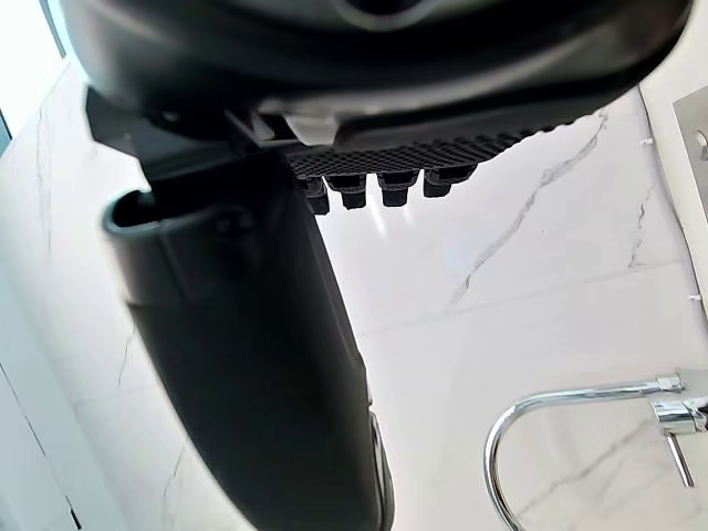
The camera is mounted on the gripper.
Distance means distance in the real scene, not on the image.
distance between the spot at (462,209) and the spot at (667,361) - 35.4 cm
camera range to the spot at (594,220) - 46.9 cm
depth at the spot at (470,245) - 54.3 cm
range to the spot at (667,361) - 46.4 cm
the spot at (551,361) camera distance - 52.6 cm
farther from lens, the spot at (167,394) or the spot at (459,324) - The spot at (459,324)
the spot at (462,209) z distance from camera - 53.8 cm
